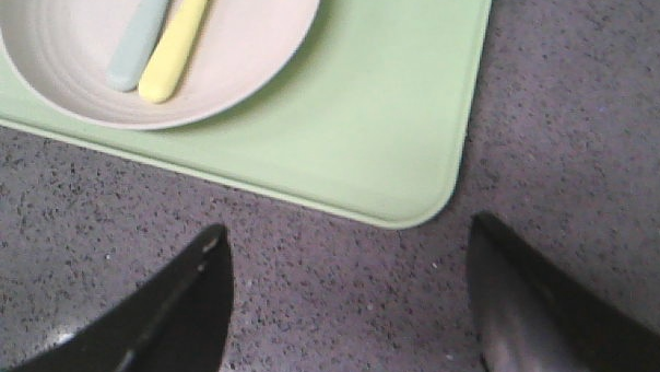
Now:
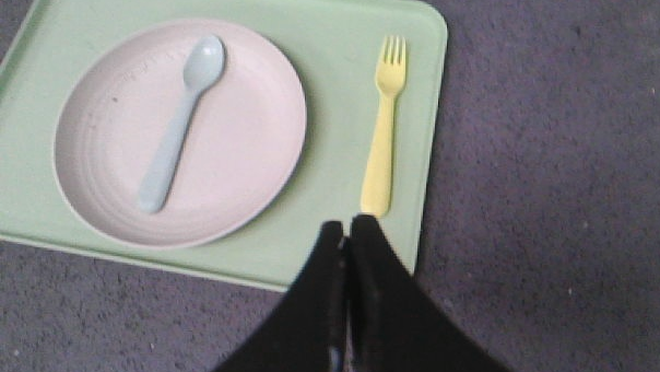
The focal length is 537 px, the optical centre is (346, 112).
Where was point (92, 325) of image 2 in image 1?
[34, 224]
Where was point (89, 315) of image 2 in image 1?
[31, 212]
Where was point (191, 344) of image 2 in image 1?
[159, 253]
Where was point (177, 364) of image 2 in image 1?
[139, 278]
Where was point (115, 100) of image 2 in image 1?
out of view
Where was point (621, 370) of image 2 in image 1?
out of view
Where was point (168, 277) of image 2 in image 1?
[136, 170]
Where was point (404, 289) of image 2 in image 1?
on the gripper
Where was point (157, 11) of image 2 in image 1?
out of view
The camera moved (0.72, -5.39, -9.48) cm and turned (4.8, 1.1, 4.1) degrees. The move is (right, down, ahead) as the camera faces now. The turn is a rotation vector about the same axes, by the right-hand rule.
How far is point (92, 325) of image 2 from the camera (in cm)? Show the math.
In image 1: (34, 224)
Lens distortion: small
Corrected for the turn = (34, 224) rotated by (-4.8, -1.1, -4.1) degrees = (23, 297)
Disparity in x = 23 − 92 = -69 px
Pixels from centre = 23 − 346 = -323 px
Depth = (focal length × move right − pixels from centre × move ahead) / disparity = (537 × 0.72 − (-323) × (-9.48)) / (-69) = (386.64 − 3062.04) / (-69) = -2675.4 / (-69) = 38.8 cm
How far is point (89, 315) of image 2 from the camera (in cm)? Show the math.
In image 1: (31, 212)
Lens distortion: small
Corrected for the turn = (31, 212) rotated by (-4.8, -1.1, -4.1) degrees = (20, 284)
Disparity in x = 20 − 89 = -69 px
Pixels from centre = 20 − 346 = -326 px
Depth = (focal length × move right − pixels from centre × move ahead) / disparity = (537 × 0.72 − (-326) × (-9.48)) / (-69) = (386.64 − 3090.48) / (-69) = -2703.84 / (-69) = 39.2 cm
